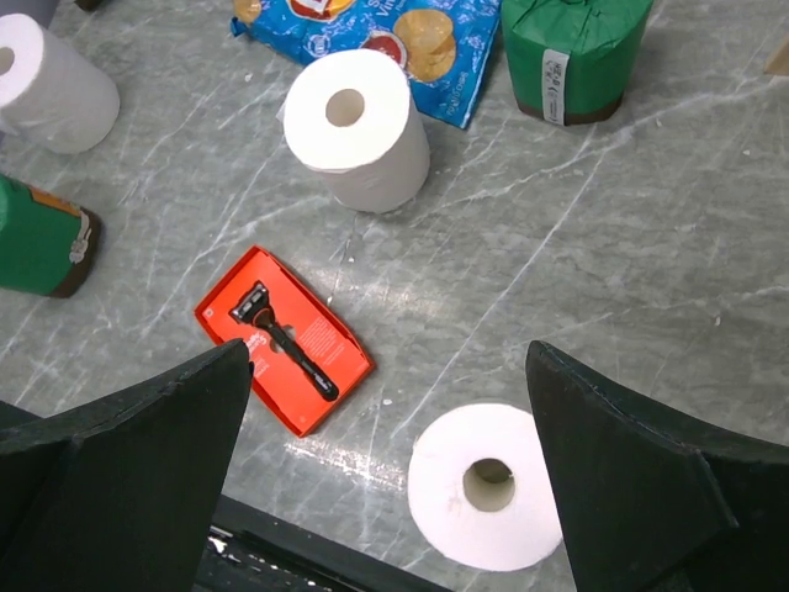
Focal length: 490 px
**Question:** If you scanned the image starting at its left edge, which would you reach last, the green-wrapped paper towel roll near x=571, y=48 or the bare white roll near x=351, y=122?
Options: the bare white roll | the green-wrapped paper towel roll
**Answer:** the green-wrapped paper towel roll

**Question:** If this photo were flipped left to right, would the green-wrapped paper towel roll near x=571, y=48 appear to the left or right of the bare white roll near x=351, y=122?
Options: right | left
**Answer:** left

